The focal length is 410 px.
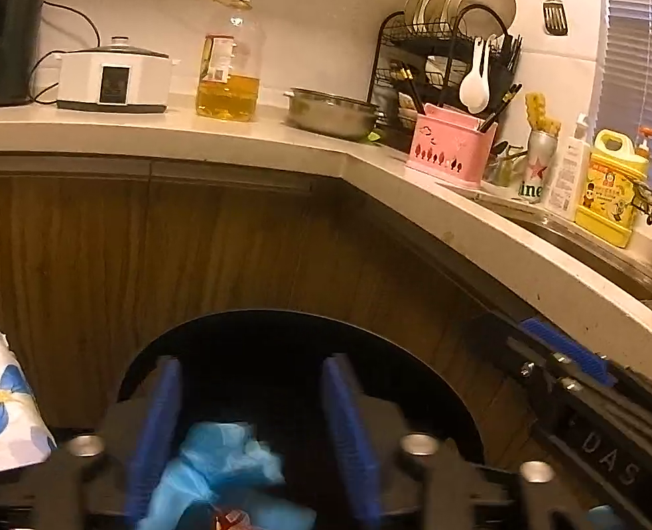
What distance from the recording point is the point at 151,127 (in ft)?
1.927

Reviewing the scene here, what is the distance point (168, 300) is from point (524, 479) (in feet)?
2.462

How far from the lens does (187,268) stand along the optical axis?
2.388 feet

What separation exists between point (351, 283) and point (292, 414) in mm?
414

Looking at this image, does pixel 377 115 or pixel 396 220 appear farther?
pixel 377 115

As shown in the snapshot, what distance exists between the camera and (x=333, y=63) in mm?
1219

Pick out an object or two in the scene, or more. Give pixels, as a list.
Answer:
- crumpled blue plastic bag (213, 472)

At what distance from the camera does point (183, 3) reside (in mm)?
954

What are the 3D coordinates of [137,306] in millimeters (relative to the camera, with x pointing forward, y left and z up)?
(716, 354, -79)

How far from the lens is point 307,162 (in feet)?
2.342

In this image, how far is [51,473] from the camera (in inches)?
2.27

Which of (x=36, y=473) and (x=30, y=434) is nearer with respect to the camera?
(x=36, y=473)

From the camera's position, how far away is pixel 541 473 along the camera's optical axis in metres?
0.074

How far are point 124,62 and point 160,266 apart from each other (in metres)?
0.451

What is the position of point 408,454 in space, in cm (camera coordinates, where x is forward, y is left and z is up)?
(7.9, -1.9, -3.9)

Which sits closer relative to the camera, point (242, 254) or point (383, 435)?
point (383, 435)

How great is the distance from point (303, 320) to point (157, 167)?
17.74 inches

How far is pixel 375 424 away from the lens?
93 millimetres
